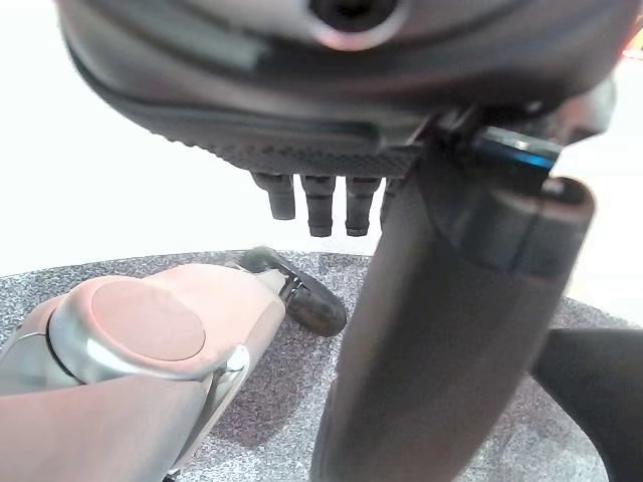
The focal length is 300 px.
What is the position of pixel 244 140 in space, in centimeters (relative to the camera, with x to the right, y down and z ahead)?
(-1.8, -2.3, 6.1)

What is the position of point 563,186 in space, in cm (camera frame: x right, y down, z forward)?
(3.9, -1.1, 5.1)

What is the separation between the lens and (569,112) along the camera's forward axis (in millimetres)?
50

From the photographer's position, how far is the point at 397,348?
0.061m

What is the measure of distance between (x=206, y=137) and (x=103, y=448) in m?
0.105

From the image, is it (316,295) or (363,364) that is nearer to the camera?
(363,364)

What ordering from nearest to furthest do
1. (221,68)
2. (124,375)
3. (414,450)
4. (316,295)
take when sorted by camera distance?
(221,68) → (414,450) → (124,375) → (316,295)

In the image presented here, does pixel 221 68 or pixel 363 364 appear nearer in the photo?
pixel 221 68

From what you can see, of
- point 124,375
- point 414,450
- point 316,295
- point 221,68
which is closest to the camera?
point 221,68

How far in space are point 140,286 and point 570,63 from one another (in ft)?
0.597

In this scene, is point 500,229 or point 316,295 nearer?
point 500,229

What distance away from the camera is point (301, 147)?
0.208 feet

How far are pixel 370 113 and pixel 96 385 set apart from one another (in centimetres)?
12.6

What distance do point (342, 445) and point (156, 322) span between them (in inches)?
4.48

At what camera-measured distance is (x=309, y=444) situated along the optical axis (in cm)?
47.8

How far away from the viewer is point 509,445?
0.537 m

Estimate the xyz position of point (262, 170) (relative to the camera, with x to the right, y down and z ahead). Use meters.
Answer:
(-0.021, -0.024, 0.087)

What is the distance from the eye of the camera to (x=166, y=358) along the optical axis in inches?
5.35

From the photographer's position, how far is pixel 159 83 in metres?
0.048

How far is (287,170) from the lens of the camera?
8.6 cm

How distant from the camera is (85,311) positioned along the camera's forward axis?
4.89 inches

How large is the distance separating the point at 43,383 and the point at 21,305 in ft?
1.556

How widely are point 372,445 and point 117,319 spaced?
12.2cm
